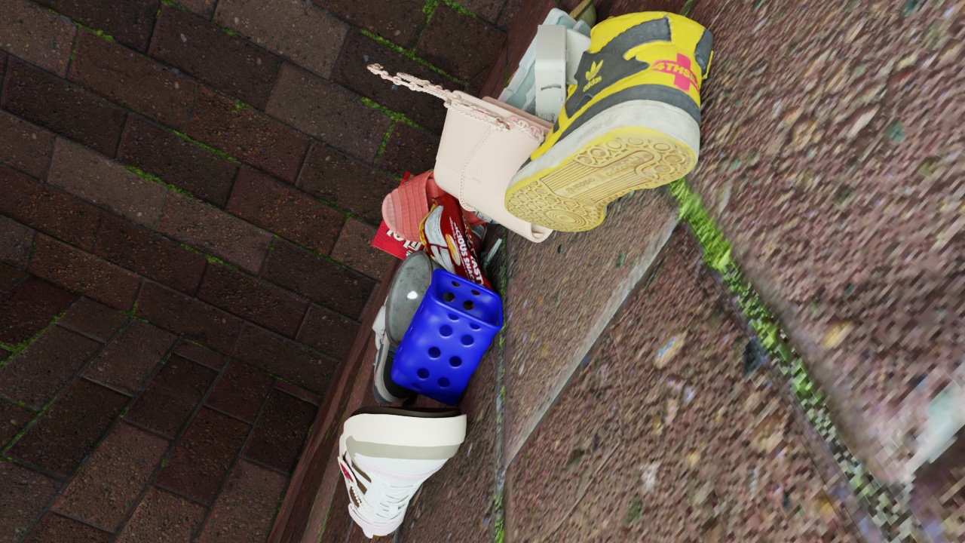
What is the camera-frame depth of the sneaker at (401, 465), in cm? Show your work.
Edges: (383, 406), (383, 536)
Real size parallel to the image plane ~ 13.5 cm
Size in pixels = 536 - 406 = 130 px
Focal length ~ 690 px
Depth = focal length * real size / size in pixels = 690 * 13.5 / 130 = 71.7 cm
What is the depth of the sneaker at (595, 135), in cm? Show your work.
Edges: (685, 16), (570, 232)
Real size parallel to the image plane ~ 18.9 cm
Size in pixels = sqrt((685 - 570)**2 + (232 - 16)**2) = 245 px
Depth = focal length * real size / size in pixels = 690 * 18.9 / 245 = 53.2 cm
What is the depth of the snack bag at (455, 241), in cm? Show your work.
Edges: (440, 196), (491, 290)
Real size parallel to the image plane ~ 13.6 cm
Size in pixels = sqrt((491 - 440)**2 + (290 - 196)**2) = 107 px
Depth = focal length * real size / size in pixels = 690 * 13.6 / 107 = 87.7 cm
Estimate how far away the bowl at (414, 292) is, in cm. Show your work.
Edges: (431, 259), (387, 335)
Real size parallel to the image plane ~ 12.9 cm
Size in pixels = sqrt((431 - 387)**2 + (335 - 259)**2) = 88 px
Depth = focal length * real size / size in pixels = 690 * 12.9 / 88 = 101.1 cm
